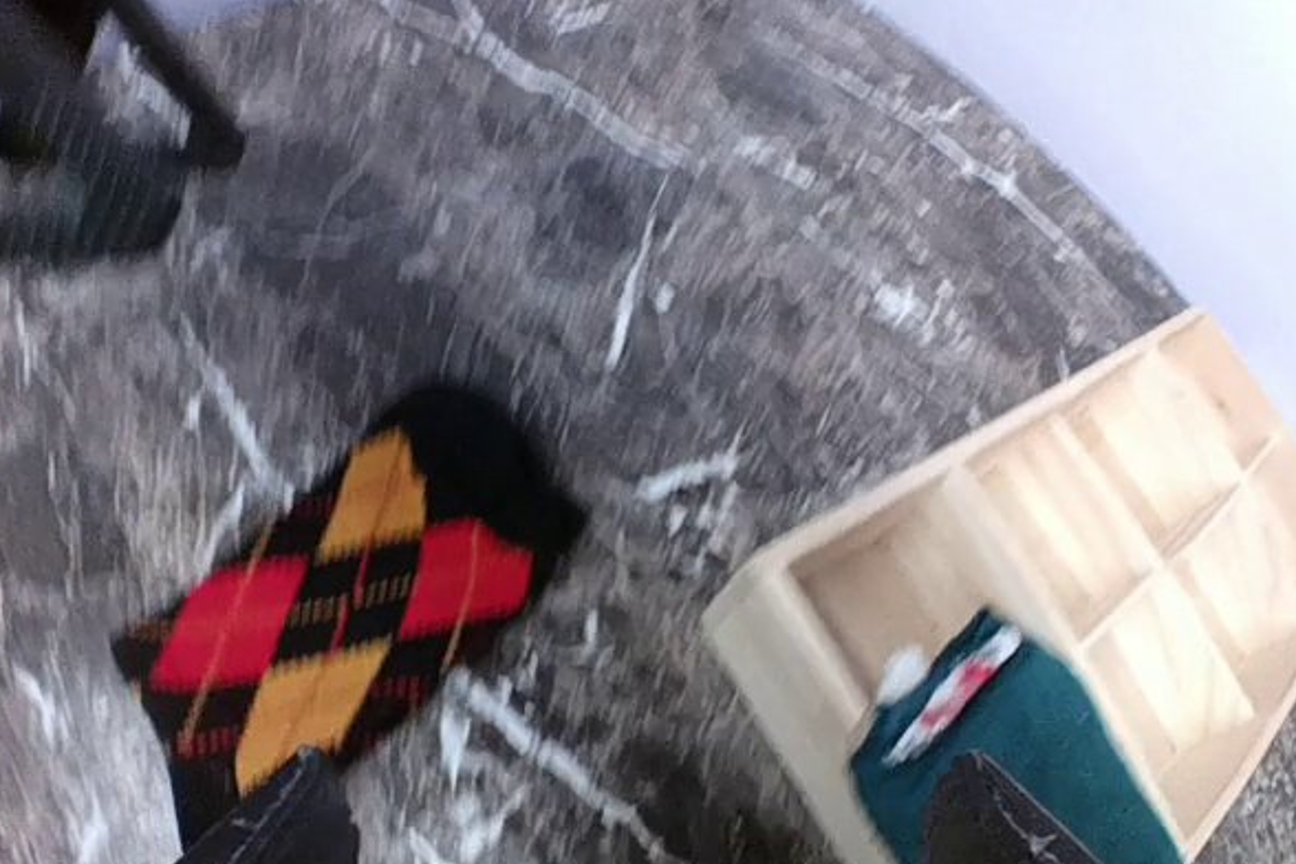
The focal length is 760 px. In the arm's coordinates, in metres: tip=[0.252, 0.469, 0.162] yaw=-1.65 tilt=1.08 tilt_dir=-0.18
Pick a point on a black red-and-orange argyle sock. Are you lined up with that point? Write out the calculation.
Black red-and-orange argyle sock: at (322, 635)
Going straight down, the gripper lands at: (546, 848)
Error right in the image ≈ -0.071 m
Error up in the image ≈ 0.056 m
Image right, in the arm's axes = (cos(yaw), sin(yaw)) = (cos(-1.65), sin(-1.65)) = (-0.079, -0.997)
Image up, in the arm's axes = (-sin(yaw), cos(yaw)) = (0.997, -0.079)
Move = error right × image right + error up × image up = -0.071 × (-0.079, -0.997) + 0.056 × (0.997, -0.079) = (0.061, 0.066) m
New position = tip + move = (0.252, 0.469) + (0.061, 0.066) = (0.313, 0.535) m
Distance to move = √(0.061² + 0.066²) = 0.090 m
Lined up (within 0.02 m)? 0.090 ≥ 0.02, so no
